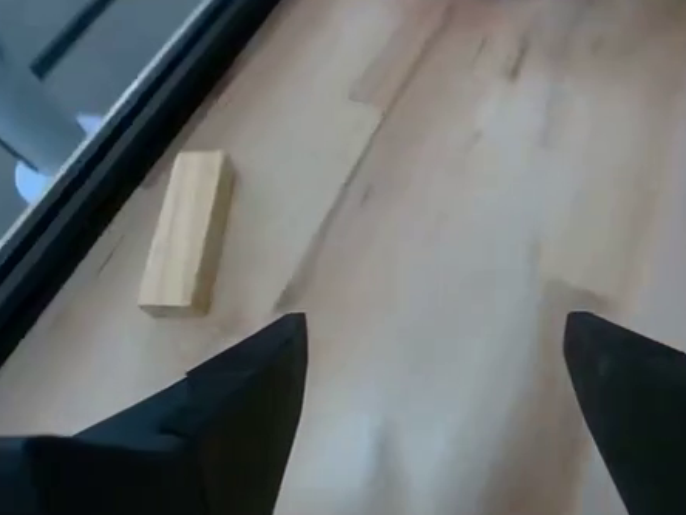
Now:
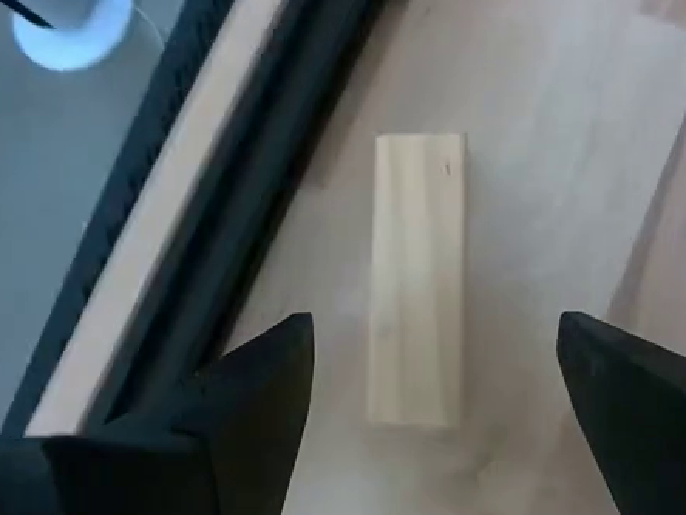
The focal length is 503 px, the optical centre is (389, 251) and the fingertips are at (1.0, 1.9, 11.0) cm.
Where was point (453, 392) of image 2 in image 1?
[192, 282]
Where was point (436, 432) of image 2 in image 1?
[190, 322]
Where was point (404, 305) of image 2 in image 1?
[173, 237]
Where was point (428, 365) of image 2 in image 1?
[180, 269]
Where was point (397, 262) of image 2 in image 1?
[173, 216]
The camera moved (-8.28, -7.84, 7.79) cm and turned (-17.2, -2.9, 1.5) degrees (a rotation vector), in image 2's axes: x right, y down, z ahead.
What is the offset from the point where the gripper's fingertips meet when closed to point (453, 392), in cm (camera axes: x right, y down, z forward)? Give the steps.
Match in image 1: (192, 282)
Lens distortion: small
With the camera's turn undone = (192, 282) rotated by (17.2, 2.9, -1.5) degrees = (215, 134)
Parallax in y = 134 − 392 = -258 px
Pixels from centre = 134 − 251 = -117 px
Depth = (focal length × move down − pixels from centre × move ahead) / parallax = (503 × (-7.84) − (-117) × 7.79) / (-258) = (-3943.52 − (-911.43)) / (-258) = -3032.09 / (-258) = 11.8 cm
Right of the camera = (x − centre x) × depth / focal length = (453 − 389) × 11.8 / 503 = 1.5 cm
Down from the camera = (y − centre y) × depth / focal length = (392 − 251) × 11.8 / 503 = 3.3 cm
Offset = (right, down, depth) − fingertips = (1.5, 3.3, 11.8) − (1.0, 1.9, 11.0) = (0.5, 1.4, 0.8) cm
Is that point where the fingertips would close? maybe
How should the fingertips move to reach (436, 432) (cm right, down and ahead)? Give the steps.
Match in image 1: (190, 322)
Lens distortion: small
With the camera's turn undone = (190, 322) rotated by (17.2, 2.9, -1.5) degrees = (219, 175)
Parallax in y = 175 − 432 = -257 px
Pixels from centre = 175 − 251 = -76 px
Depth = (focal length × move down − pixels from centre × move ahead) / parallax = (503 × (-7.84) − (-76) × 7.79) / (-257) = (-3943.52 − (-592.04)) / (-257) = -3351.48 / (-257) = 13.0 cm
Right of the camera = (x − centre x) × depth / focal length = (436 − 389) × 13.0 / 503 = 1.2 cm
Down from the camera = (y − centre y) × depth / focal length = (432 − 251) × 13.0 / 503 = 4.7 cm
Offset = (right, down, depth) − fingertips = (1.2, 4.7, 13.0) − (1.0, 1.9, 11.0) = (0.2, 2.8, 2.0) cm
Is that point where the fingertips would close? no
